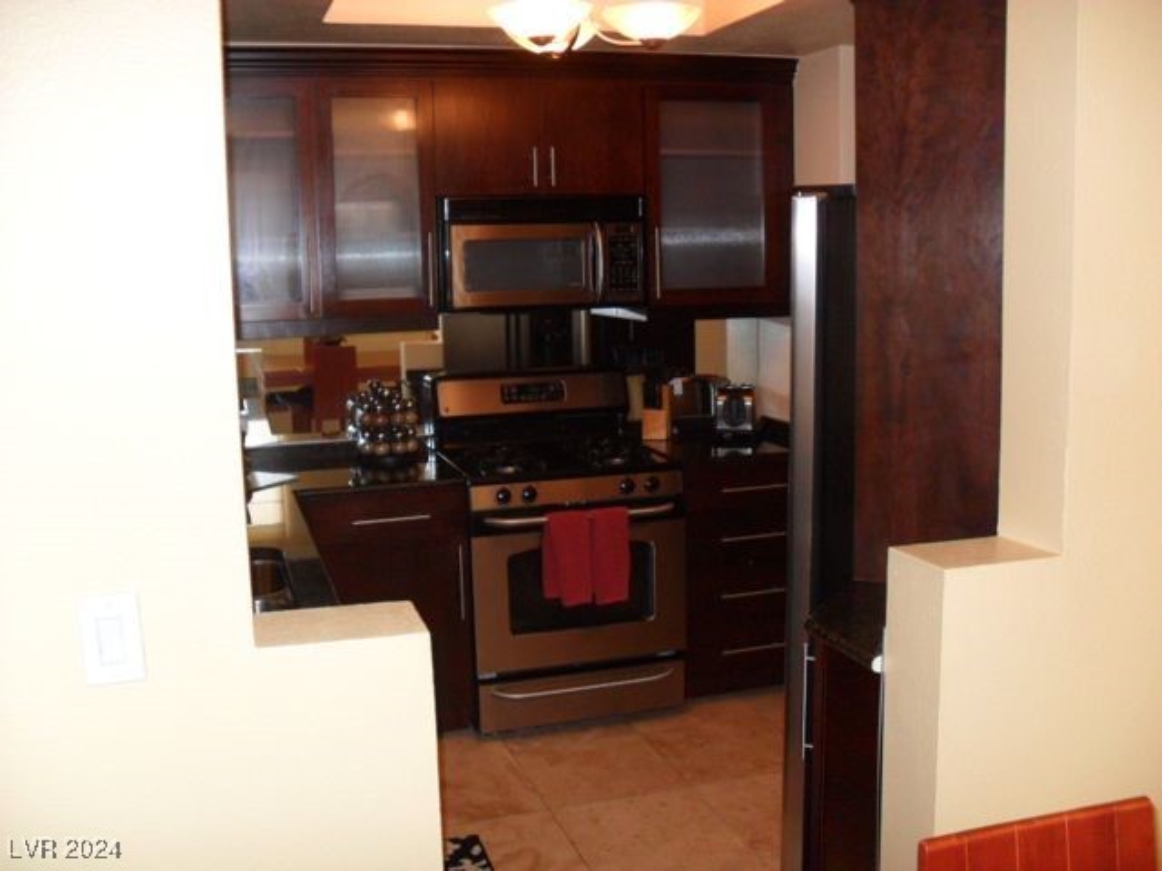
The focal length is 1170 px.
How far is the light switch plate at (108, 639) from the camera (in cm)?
149.9
